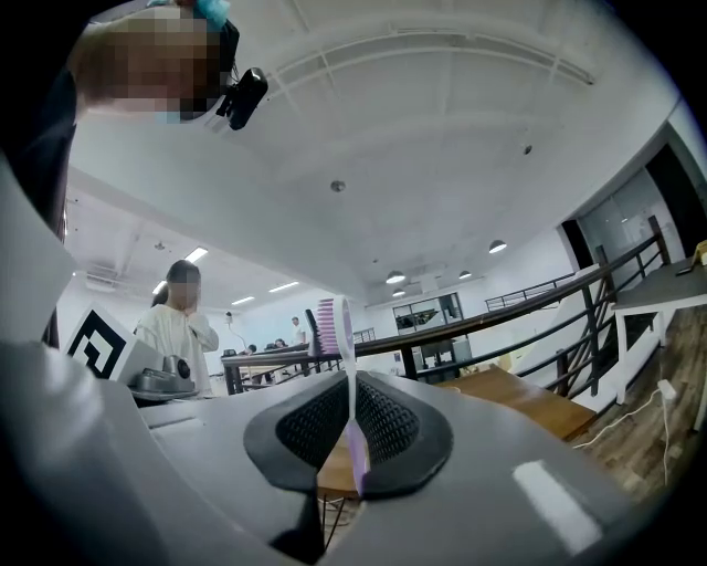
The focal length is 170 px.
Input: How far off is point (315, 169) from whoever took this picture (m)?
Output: 2.22 meters
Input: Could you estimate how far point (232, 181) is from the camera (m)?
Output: 1.60 meters
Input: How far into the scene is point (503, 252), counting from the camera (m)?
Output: 4.71 meters
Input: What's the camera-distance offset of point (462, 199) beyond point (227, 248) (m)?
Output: 1.59 meters
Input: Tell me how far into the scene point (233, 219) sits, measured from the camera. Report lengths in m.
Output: 1.68 meters
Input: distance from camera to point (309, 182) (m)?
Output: 2.41 meters
